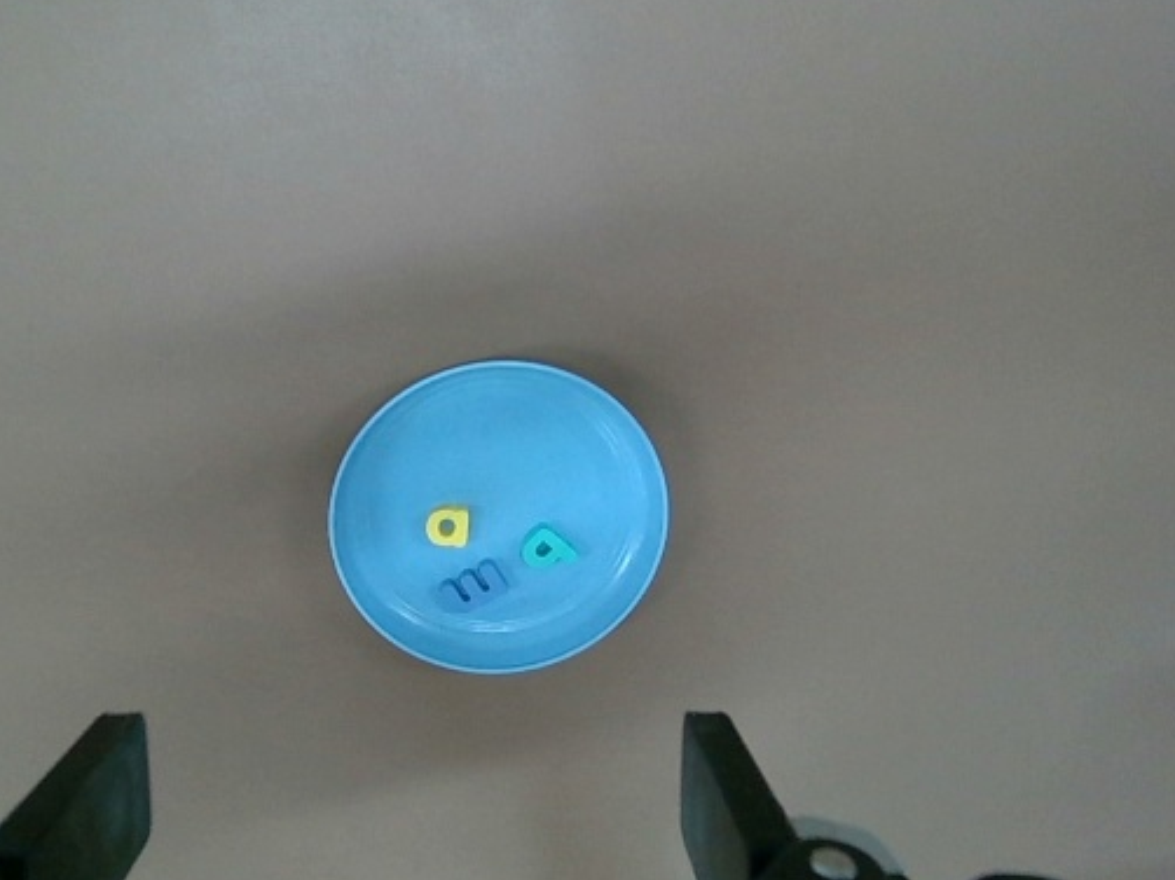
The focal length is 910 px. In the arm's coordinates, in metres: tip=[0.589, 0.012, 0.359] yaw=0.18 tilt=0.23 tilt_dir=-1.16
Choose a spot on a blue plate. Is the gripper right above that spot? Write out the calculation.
Blue plate: pixel (492, 431)
Spot straight below the gripper: (421, 302)
Offset right in the image ≈ 0.039 m
Offset up in the image ≈ -0.077 m
Image right, in the arm's axes = (cos(yaw), sin(yaw)) = (cos(0.18), sin(0.18)) = (0.984, 0.179)
Image up, in the arm's axes = (-sin(yaw), cos(yaw)) = (-0.179, 0.984)
Move = offset right × image right + offset up × image up = 0.039 × (0.984, 0.179) + (-0.077) × (-0.179, 0.984) = (0.052, -0.069) m
New position = tip + move = (0.589, 0.012) + (0.052, -0.069) = (0.641, -0.057) m
Length of the move = √(0.052² + (-0.069)²) = 0.086 m
Lined up (within 0.02 m)? 0.086 ≥ 0.02, so no
